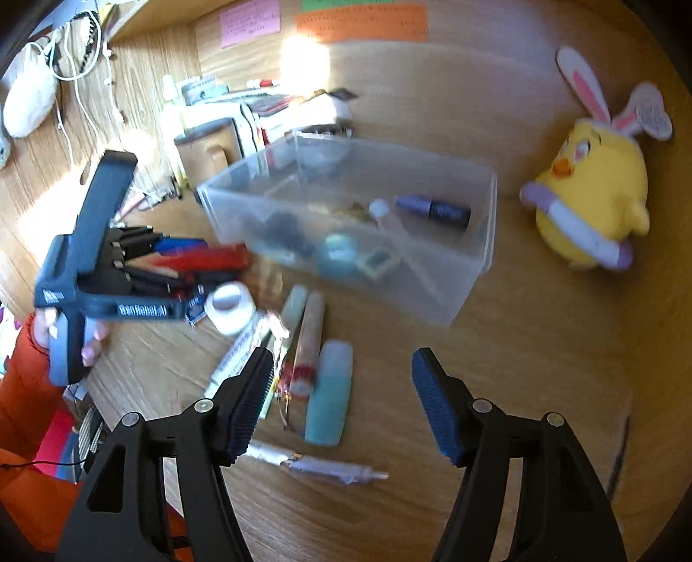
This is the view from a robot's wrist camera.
<question>Do you think pixel (213,416) or pixel (265,65) is closer to the camera?</question>
<answer>pixel (213,416)</answer>
<question>Give me the depth of pixel (506,381). Use meters.</question>
<answer>~0.163 meters</answer>
<question>Pixel (399,313) from pixel (265,65), distance? Use meters.</question>
<answer>~0.474 meters</answer>
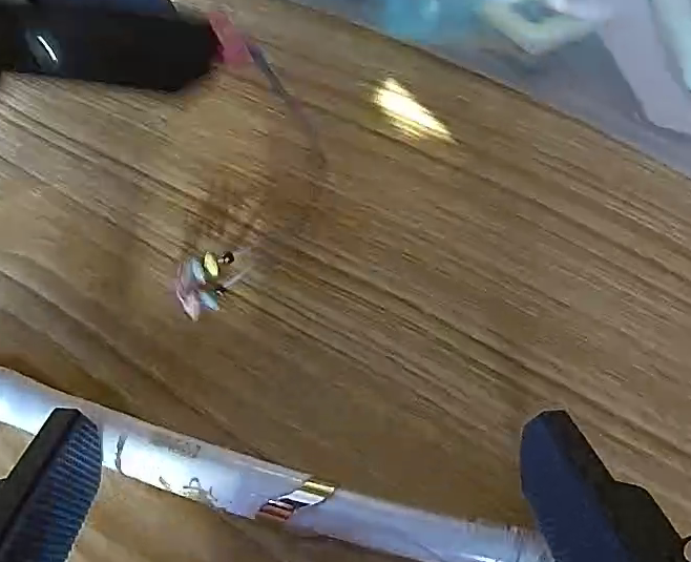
<question>Do you think pixel (137,527) or pixel (614,87) is closer to the camera?</question>
<answer>pixel (137,527)</answer>
<question>Give me the depth of pixel (85,337). Use meters.</question>
<answer>~0.143 meters</answer>
<question>Pixel (614,87) from pixel (85,337), distance? Use meters.</question>
<answer>~0.155 meters</answer>
